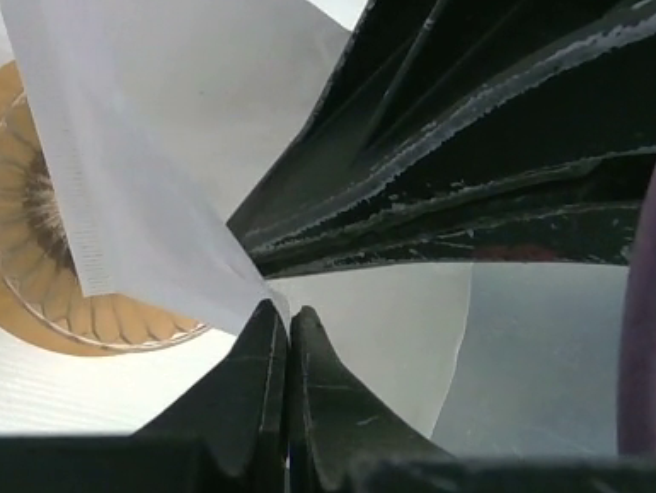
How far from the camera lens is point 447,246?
113 millimetres

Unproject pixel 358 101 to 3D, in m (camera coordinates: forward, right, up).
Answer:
(0.134, 0.006, 0.029)

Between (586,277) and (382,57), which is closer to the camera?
(382,57)

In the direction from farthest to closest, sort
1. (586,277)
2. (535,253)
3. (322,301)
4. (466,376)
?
1. (586,277)
2. (466,376)
3. (322,301)
4. (535,253)

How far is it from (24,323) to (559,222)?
0.20m

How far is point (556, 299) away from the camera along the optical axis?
0.58m

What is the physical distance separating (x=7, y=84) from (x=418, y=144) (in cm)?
18.4

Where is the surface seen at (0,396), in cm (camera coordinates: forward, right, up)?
(36.0, -18.3, -8.4)

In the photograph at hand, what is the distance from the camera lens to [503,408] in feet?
1.83

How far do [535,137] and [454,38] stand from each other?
33 millimetres

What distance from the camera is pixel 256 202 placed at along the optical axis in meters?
0.14

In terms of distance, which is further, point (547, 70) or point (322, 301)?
point (322, 301)

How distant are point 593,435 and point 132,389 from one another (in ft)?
1.39

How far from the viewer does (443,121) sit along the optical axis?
96mm

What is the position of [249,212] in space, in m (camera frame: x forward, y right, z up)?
(0.137, -0.016, 0.007)

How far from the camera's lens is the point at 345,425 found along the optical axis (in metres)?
0.08

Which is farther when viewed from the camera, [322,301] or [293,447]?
[322,301]

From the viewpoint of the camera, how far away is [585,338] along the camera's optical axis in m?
0.60

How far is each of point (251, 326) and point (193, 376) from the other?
0.31 m

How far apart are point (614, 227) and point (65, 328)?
0.20 m

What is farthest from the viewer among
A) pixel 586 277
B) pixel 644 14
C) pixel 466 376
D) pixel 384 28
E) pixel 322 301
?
pixel 586 277

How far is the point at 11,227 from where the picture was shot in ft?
0.75

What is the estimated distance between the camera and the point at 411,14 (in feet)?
0.43
